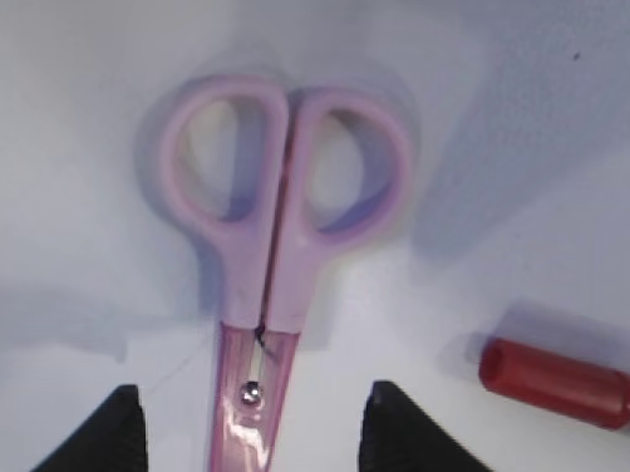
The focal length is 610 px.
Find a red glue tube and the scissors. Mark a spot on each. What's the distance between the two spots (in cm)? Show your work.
Red glue tube: at (587, 392), depth ≈ 14.2 cm
Scissors: at (272, 250), depth ≈ 13.5 cm
Offset in the image plane ≈ 7.9 cm
Depth offset = 14.2 − 13.5 = 0.7 cm
Distance = √(offset in the image plane² + depth offset²) = √(7.9² + 0.7²) = 7.9 cm
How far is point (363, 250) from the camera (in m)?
0.140
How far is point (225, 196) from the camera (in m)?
0.134
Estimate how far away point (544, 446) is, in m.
0.162
